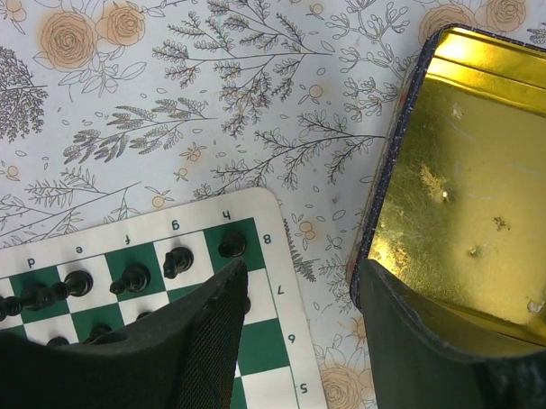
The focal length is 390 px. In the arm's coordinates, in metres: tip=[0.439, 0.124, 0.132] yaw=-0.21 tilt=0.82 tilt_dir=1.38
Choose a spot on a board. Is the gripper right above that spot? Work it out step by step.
Board: at (277, 396)
Where the gripper would land: (311, 235)
Error right in the image: about -0.025 m
Error up in the image: about -0.118 m
Image right, in the arm's axes = (cos(yaw), sin(yaw)) = (cos(-0.21), sin(-0.21)) = (0.978, -0.208)
Image up, in the arm's axes = (-sin(yaw), cos(yaw)) = (0.208, 0.978)
Move = error right * image right + error up * image up = -0.025 * (0.978, -0.208) + (-0.118) * (0.208, 0.978) = (-0.049, -0.110) m
New position = tip + move = (0.439, 0.124) + (-0.049, -0.110) = (0.390, 0.014) m
Length of the move = sqrt((-0.049)^2 + (-0.110)^2) = 0.120 m
Lined up (within 0.02 m)? 0.120 >= 0.02, so no
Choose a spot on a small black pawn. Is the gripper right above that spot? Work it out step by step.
Small black pawn: at (134, 279)
Where the gripper would land: (311, 235)
Error right in the image: about -0.122 m
Error up in the image: about -0.029 m
Image right, in the arm's axes = (cos(yaw), sin(yaw)) = (cos(-0.21), sin(-0.21)) = (0.978, -0.208)
Image up, in the arm's axes = (-sin(yaw), cos(yaw)) = (0.208, 0.978)
Move = error right * image right + error up * image up = -0.122 * (0.978, -0.208) + (-0.029) * (0.208, 0.978) = (-0.125, -0.003) m
New position = tip + move = (0.439, 0.124) + (-0.125, -0.003) = (0.314, 0.121) m
Length of the move = sqrt((-0.125)^2 + (-0.003)^2) = 0.125 m
Lined up (within 0.02 m)? 0.125 >= 0.02, so no
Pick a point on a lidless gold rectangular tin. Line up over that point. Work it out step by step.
Lidless gold rectangular tin: at (523, 222)
Where the gripper would land: (311, 235)
Error right in the image: about 0.146 m
Error up in the image: about 0.009 m
Image right, in the arm's axes = (cos(yaw), sin(yaw)) = (cos(-0.21), sin(-0.21)) = (0.978, -0.208)
Image up, in the arm's axes = (-sin(yaw), cos(yaw)) = (0.208, 0.978)
Move = error right * image right + error up * image up = 0.146 * (0.978, -0.208) + 0.009 * (0.208, 0.978) = (0.145, -0.022) m
New position = tip + move = (0.439, 0.124) + (0.145, -0.022) = (0.584, 0.102) m
Length of the move = sqrt(0.145^2 + (-0.022)^2) = 0.147 m
Lined up before the move (within 0.02 m)? 0.147 >= 0.02, so no
